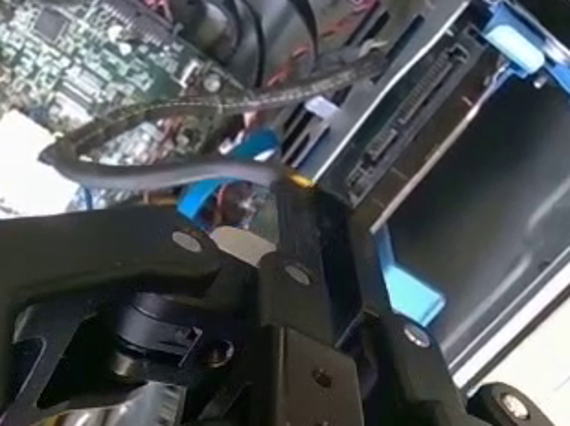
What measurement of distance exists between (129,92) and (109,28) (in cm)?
2.9

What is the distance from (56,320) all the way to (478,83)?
0.143m

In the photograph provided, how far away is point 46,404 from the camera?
105 mm

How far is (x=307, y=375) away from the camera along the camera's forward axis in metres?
0.093

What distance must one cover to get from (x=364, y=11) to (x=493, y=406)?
169mm

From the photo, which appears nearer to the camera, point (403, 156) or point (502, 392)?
point (502, 392)

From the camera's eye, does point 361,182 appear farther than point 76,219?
Yes

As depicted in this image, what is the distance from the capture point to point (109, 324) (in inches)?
4.20

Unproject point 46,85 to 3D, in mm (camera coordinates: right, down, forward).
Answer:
(-108, -58, 336)

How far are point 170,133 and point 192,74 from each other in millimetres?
28

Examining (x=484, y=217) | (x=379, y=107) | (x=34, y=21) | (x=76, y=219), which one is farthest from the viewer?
(x=34, y=21)

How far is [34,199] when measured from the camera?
353 millimetres

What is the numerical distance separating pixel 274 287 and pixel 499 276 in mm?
138

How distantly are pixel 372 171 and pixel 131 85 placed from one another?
0.163 m

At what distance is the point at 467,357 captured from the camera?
0.219 metres

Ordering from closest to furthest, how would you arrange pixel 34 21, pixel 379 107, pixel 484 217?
1. pixel 379 107
2. pixel 484 217
3. pixel 34 21

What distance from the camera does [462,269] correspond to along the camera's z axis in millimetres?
256

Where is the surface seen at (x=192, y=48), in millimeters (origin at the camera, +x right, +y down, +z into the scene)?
(-41, -72, 328)

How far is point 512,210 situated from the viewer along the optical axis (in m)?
0.251

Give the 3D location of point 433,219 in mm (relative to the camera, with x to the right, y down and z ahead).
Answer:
(61, 3, 299)

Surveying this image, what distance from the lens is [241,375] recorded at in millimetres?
98

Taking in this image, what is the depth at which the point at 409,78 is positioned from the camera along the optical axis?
205mm

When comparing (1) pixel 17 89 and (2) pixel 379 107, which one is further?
(1) pixel 17 89
